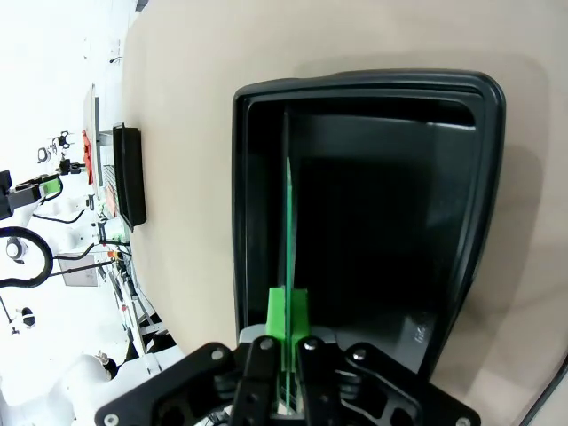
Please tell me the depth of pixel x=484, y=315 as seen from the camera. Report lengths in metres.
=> approx. 0.107 m
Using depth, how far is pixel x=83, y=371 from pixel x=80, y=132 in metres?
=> approx. 2.751 m
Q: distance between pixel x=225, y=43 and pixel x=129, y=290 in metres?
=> approx. 1.770 m
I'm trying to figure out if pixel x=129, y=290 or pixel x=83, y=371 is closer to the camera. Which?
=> pixel x=83, y=371
